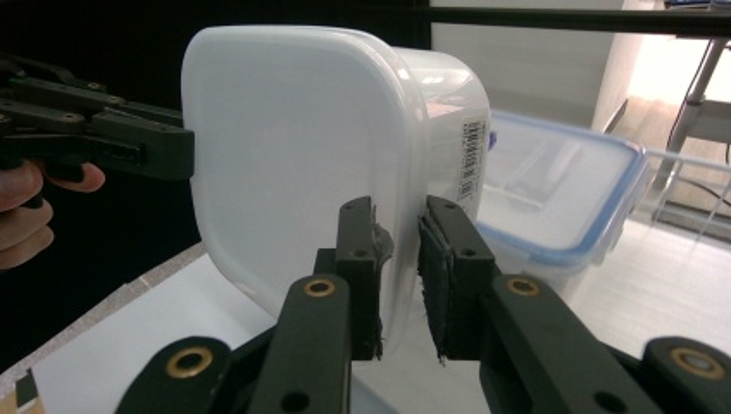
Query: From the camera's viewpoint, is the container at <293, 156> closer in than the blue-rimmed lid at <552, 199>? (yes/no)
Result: Yes
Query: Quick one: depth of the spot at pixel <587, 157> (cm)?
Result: Its depth is about 21.4 centimetres.
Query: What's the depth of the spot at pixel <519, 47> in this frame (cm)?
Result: The depth is 150.1 centimetres.
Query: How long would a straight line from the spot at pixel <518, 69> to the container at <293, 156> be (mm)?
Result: They're about 1656 millimetres apart.
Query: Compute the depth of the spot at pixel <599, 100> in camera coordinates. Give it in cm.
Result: Maybe 145.2 centimetres.
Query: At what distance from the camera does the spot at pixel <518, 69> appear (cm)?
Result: That's 155.6 centimetres.
